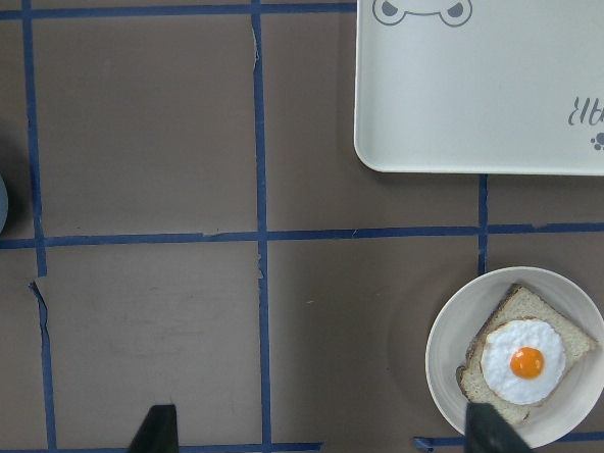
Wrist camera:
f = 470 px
If the bread at column 520, row 303 must leave the photo by the nearest side, which way does it travel, right or left?
right

If the gripper needs to retreat from the bread at column 520, row 303, does it go left or right from the camera's viewpoint?
left

If a crop mistakenly cut the part of the plate at column 468, row 308 out of the photo, which half was kept, left or right?
left

